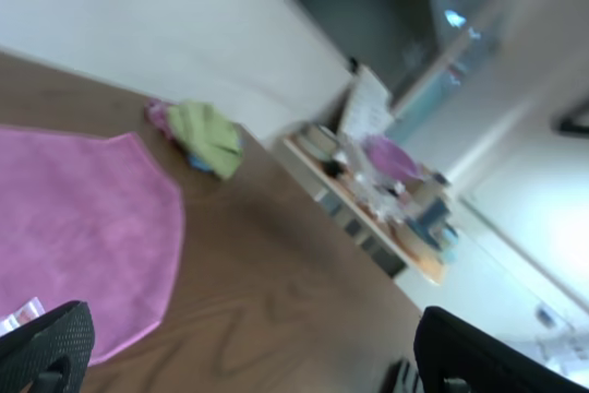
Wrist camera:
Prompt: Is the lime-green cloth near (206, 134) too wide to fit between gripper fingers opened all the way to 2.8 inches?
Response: yep

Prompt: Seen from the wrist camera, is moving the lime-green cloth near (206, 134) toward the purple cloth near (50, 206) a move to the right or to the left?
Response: left

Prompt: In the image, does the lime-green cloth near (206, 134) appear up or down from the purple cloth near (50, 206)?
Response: up

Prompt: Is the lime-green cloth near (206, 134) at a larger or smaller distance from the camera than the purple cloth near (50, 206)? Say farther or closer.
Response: farther

